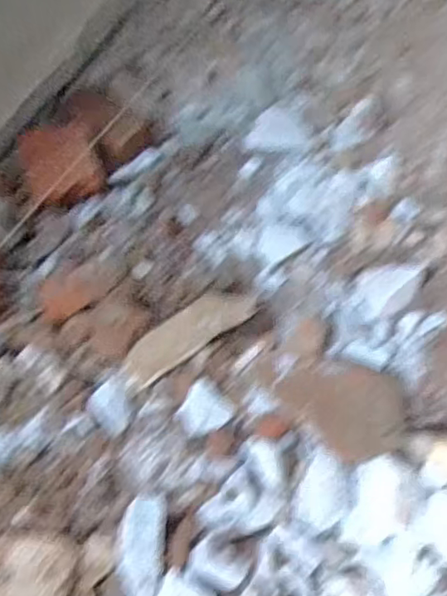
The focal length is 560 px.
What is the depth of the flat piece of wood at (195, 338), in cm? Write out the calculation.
Opposite edges: (128, 378), (254, 294)
Actual span ~ 16.0 cm
Apparent span = sqrt((254 - 128)**2 + (378 - 294)**2) = 151 px
Depth = focal length * actual span / apparent span = 560 * 16.0 / 151 = 59.3 cm
